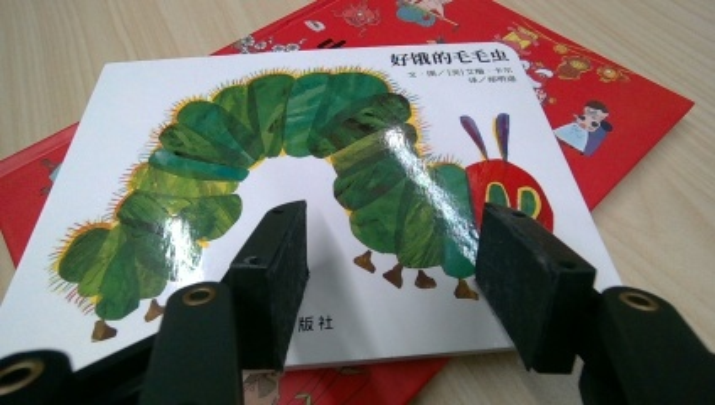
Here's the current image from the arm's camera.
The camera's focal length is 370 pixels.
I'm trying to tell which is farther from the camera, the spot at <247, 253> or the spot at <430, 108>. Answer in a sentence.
As for the spot at <247, 253> and the spot at <430, 108>, the farther away is the spot at <430, 108>.
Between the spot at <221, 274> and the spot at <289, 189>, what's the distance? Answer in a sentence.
Measured in 3D, the distance from the spot at <221, 274> to the spot at <289, 189> is 3.7 cm.
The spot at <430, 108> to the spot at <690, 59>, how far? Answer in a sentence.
The distance of the spot at <430, 108> from the spot at <690, 59> is about 14.9 cm.
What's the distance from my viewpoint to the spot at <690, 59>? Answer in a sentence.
The spot at <690, 59> sits 18.3 cm from the camera.
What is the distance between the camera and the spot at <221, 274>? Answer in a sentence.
The distance from the camera to the spot at <221, 274> is 9.9 cm.
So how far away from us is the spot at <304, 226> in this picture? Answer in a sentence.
Judging by eye, the spot at <304, 226> is 9.5 cm from the camera.
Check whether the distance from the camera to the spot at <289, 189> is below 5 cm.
no
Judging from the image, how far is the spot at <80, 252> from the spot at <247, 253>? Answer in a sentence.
Between the spot at <80, 252> and the spot at <247, 253>, the distance is 8.0 cm.
